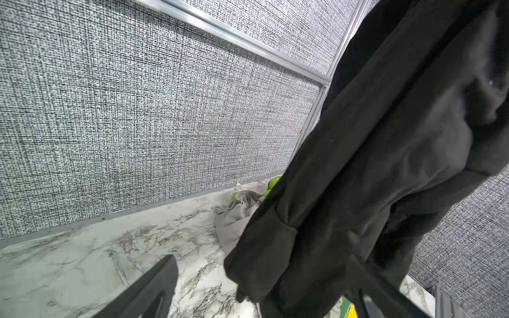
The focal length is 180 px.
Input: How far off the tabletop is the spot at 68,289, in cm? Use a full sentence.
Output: Relative to the tabletop, the height of the spot at 68,289 is 0.0 cm.
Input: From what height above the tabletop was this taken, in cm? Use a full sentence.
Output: The lens's height over the tabletop is 43.6 cm.
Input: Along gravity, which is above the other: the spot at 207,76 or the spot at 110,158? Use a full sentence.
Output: The one that's higher is the spot at 207,76.
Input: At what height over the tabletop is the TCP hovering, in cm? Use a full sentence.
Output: To bring its tips level with the tabletop, the hand must descend 35.2 cm.
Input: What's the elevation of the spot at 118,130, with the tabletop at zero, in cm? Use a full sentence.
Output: Measured up from the tabletop, the spot at 118,130 is at 20.0 cm.
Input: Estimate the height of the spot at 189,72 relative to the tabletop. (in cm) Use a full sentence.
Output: Relative to the tabletop, the height of the spot at 189,72 is 35.4 cm.
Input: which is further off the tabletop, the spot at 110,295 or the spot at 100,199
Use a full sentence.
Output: The one that's higher is the spot at 100,199.
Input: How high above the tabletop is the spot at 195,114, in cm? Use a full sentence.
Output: Relative to the tabletop, the height of the spot at 195,114 is 25.1 cm.
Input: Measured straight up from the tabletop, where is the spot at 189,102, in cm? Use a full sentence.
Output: Relative to the tabletop, the height of the spot at 189,102 is 28.2 cm.
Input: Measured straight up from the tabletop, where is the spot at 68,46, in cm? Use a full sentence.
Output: Relative to the tabletop, the height of the spot at 68,46 is 34.7 cm.
